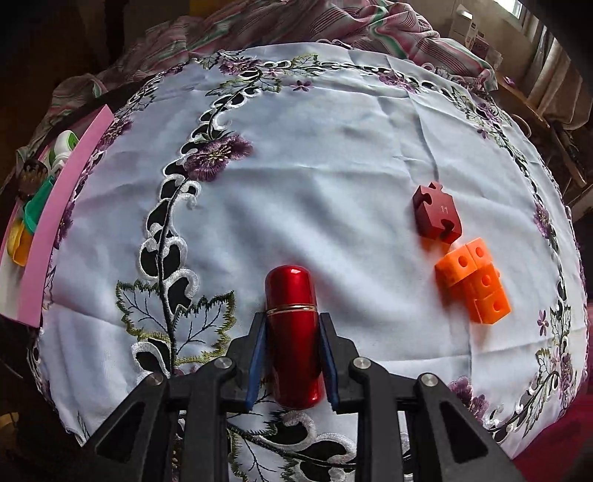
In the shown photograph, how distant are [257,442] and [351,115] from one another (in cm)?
27.7

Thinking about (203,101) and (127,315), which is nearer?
(127,315)

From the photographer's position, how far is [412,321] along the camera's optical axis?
122mm

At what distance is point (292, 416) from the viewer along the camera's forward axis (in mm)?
102

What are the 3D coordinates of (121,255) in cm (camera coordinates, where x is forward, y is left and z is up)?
(13.8, 13.0, 0.3)

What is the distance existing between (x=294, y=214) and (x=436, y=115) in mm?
243

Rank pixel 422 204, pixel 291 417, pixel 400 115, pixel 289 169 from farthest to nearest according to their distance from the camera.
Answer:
pixel 400 115 → pixel 289 169 → pixel 422 204 → pixel 291 417

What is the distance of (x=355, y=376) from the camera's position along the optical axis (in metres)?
0.071

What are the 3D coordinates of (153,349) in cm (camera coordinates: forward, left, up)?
(11.5, 8.6, -5.6)

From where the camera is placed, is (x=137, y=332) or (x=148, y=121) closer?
(x=137, y=332)

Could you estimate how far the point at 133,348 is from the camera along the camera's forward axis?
11.3 cm

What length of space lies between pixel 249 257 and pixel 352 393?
0.098 m

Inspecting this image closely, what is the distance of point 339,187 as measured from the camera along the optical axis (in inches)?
6.24

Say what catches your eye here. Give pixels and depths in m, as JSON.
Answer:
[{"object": "maroon puzzle block", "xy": [437, 215], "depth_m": 0.136}, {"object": "embroidered cloth", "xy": [334, 148], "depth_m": 0.173}, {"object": "red capsule", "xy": [293, 326], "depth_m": 0.104}]

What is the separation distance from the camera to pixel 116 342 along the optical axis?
0.371 ft

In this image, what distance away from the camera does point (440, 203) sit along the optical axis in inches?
5.50

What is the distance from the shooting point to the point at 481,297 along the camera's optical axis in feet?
0.368

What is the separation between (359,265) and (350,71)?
286 millimetres
